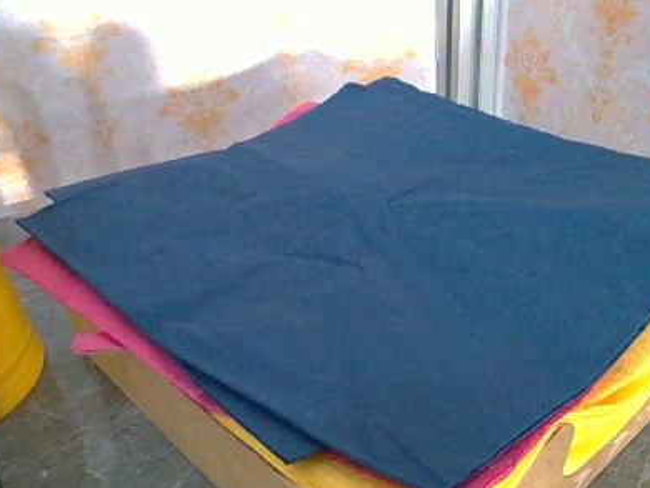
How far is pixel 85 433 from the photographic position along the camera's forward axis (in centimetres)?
25.2

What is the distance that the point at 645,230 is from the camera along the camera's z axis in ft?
0.72

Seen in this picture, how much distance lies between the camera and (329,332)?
18.8cm

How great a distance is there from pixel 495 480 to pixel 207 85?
399mm

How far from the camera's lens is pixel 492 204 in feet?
0.81

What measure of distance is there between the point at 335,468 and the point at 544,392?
5.6 centimetres

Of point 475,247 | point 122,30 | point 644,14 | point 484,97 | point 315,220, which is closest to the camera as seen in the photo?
point 475,247

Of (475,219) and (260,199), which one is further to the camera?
(260,199)

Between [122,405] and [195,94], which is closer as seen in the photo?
[122,405]

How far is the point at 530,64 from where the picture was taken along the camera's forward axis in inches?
18.81

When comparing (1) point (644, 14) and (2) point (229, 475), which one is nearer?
(2) point (229, 475)

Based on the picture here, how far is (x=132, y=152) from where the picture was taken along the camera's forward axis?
481mm

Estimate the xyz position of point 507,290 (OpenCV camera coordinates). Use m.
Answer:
(0.053, 0.014, 0.199)

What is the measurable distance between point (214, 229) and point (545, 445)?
0.466 ft

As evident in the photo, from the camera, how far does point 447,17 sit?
1.679ft

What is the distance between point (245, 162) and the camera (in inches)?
11.89

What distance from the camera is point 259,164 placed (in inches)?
11.79

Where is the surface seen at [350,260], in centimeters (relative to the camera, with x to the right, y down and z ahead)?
(0.8, 0.6, 22.5)

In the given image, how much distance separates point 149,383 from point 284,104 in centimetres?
32.5

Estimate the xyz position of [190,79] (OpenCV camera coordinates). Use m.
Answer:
(-0.098, -0.119, 0.475)

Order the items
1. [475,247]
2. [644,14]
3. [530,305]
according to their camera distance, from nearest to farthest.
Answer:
[530,305] < [475,247] < [644,14]

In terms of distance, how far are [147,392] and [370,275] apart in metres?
0.09

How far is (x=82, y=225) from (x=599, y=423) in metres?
0.19
